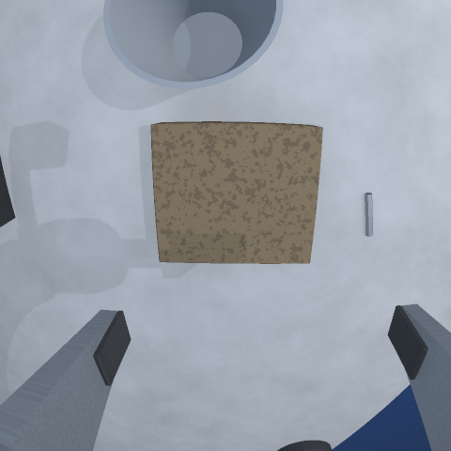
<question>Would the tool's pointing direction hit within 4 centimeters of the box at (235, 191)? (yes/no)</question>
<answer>Yes.</answer>
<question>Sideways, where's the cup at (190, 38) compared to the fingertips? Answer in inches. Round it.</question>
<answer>2 inches to the left.</answer>
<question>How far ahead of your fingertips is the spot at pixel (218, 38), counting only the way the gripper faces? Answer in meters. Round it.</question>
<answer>0.14 meters.</answer>
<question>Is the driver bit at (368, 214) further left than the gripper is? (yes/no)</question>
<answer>No.</answer>
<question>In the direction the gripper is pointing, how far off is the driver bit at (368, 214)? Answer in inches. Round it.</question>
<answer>6 inches.</answer>
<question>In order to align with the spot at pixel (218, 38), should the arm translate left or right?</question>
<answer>Left.</answer>
